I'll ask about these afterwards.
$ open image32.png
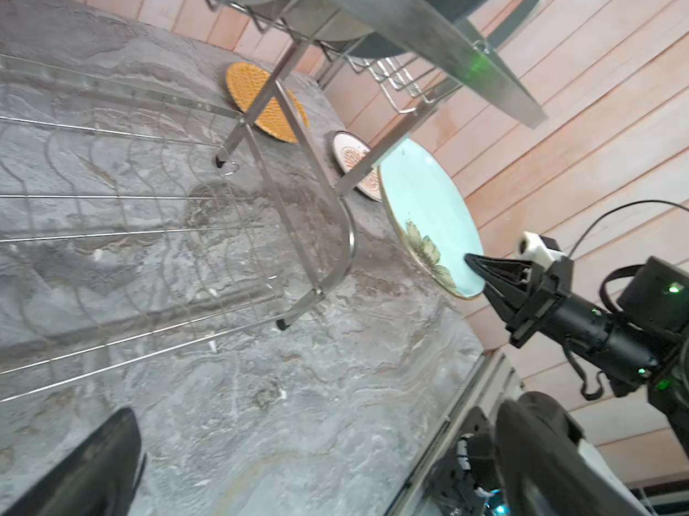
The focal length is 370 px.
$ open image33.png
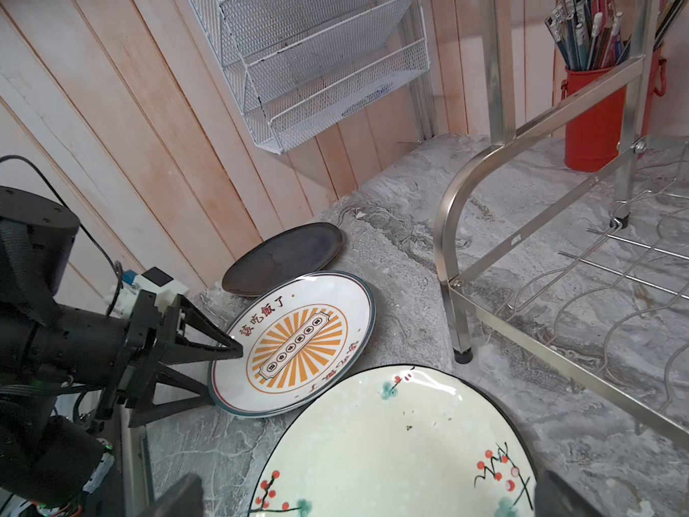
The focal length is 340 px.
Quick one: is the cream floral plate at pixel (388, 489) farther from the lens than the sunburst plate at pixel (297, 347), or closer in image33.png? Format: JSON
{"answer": "closer"}
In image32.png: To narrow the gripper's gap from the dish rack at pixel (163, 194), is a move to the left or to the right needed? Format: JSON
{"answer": "left"}
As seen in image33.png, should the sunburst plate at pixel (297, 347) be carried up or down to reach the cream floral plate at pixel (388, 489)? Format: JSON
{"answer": "down"}
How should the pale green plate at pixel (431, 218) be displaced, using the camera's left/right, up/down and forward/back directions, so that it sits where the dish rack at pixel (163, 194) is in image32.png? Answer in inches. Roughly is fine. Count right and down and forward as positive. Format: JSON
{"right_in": -13, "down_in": -1, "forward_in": -1}
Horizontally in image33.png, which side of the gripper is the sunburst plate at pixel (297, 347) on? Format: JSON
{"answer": "left"}
